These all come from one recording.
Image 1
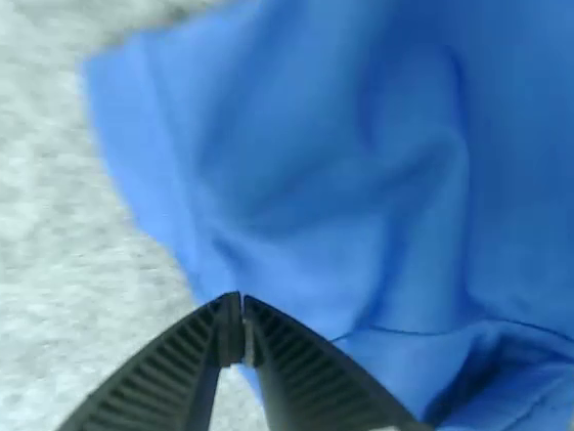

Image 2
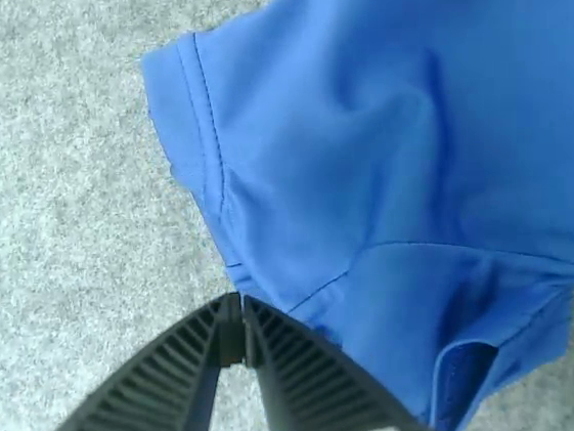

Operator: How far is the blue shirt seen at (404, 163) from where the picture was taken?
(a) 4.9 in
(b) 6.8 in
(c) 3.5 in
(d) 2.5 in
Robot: b
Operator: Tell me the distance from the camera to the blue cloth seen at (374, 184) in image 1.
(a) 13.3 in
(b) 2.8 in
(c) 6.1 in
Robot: c
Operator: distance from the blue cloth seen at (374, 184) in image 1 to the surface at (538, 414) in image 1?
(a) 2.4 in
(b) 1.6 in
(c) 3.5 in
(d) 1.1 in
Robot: c
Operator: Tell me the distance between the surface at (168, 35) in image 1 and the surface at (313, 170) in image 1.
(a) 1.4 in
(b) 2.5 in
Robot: b
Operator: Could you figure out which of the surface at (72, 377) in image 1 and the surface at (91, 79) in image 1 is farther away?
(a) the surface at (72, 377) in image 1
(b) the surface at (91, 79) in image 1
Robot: a
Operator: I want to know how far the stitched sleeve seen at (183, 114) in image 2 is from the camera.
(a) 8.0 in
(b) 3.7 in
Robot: a
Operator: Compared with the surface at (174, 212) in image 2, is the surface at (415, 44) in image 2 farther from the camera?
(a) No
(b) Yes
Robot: a
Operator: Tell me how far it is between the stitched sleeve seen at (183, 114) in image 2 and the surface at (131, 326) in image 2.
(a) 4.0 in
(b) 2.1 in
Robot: a
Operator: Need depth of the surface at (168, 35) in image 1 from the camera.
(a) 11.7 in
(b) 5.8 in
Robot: b
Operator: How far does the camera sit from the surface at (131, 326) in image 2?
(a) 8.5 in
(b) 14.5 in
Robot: a
